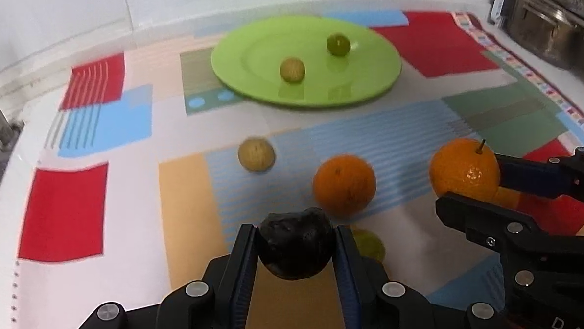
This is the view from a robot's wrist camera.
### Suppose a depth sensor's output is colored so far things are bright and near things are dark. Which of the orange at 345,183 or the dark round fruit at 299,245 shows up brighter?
the orange

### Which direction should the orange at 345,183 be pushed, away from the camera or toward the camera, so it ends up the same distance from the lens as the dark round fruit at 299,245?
toward the camera

